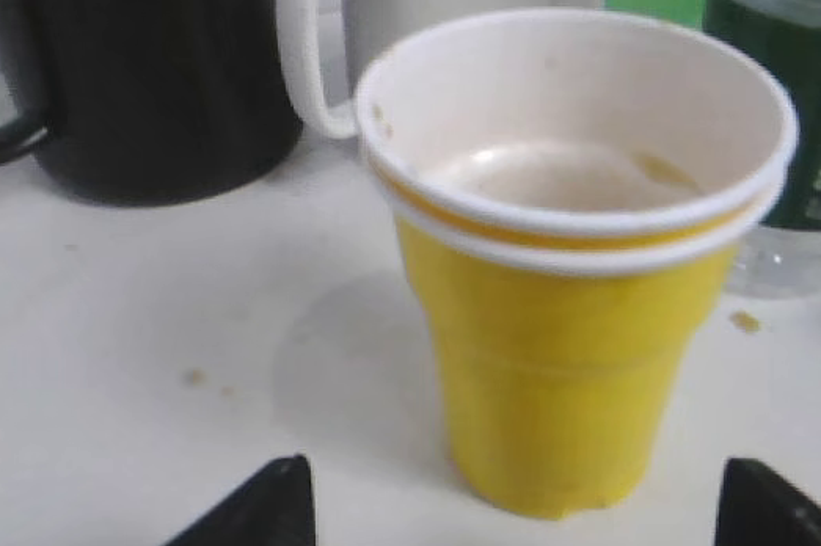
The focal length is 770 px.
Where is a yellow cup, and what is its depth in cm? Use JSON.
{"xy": [576, 270], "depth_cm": 10.8}
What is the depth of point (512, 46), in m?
0.155
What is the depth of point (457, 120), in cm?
15.7
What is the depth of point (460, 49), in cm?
15.1
